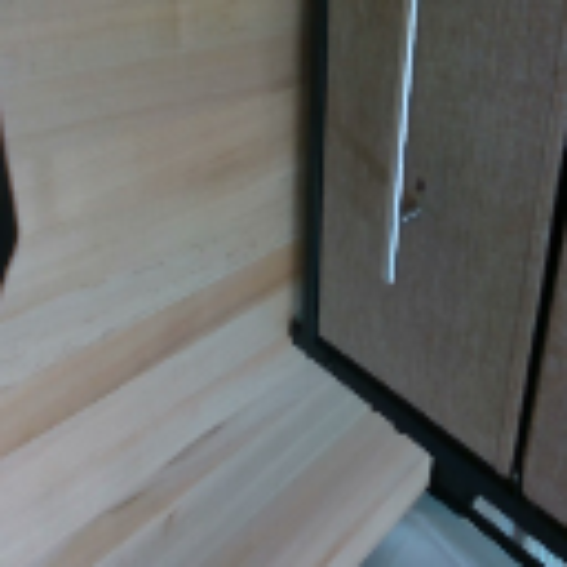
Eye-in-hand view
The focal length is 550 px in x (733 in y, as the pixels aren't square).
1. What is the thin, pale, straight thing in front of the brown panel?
A thin white or silvery rod or strip
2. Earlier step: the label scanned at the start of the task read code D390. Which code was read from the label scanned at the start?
D390
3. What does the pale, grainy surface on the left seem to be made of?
Wood
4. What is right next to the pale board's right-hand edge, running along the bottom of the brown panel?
A black frame
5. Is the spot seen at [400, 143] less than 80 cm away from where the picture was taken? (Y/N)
Y
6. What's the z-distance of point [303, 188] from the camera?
Close to 53.4 cm.
